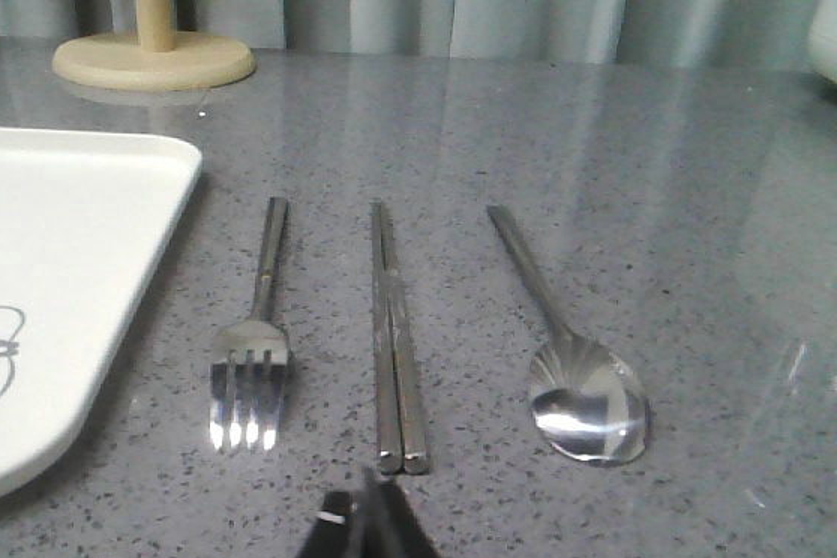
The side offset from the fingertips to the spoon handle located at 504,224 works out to 0.07 meters right.
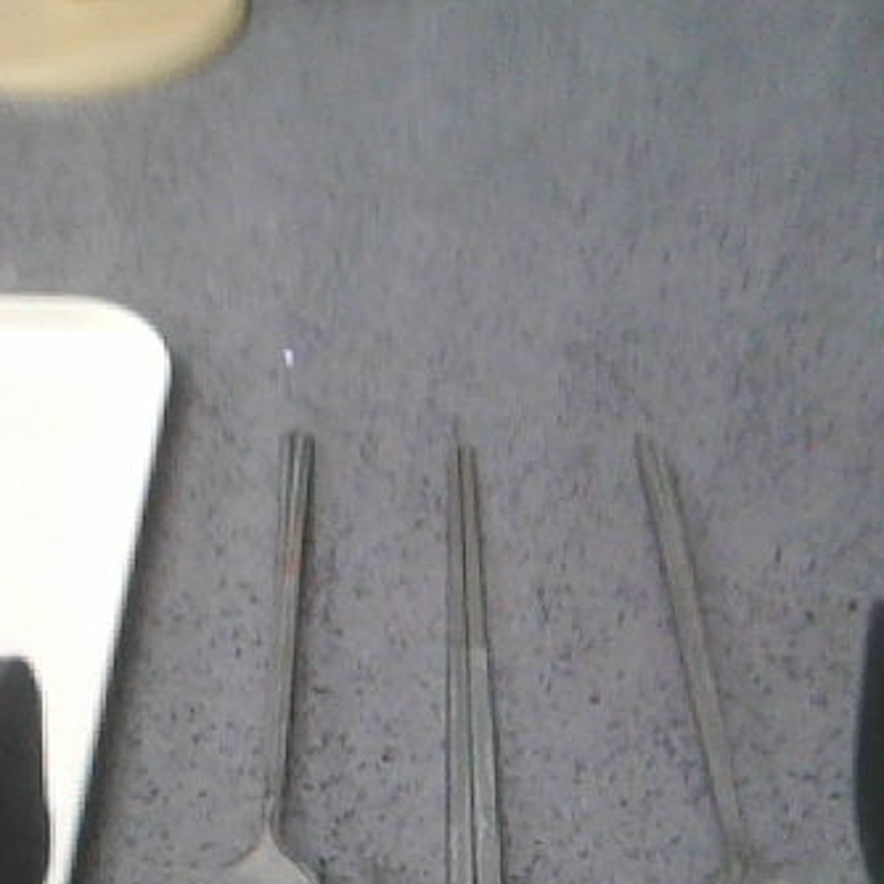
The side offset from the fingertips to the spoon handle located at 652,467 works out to 0.06 meters right.
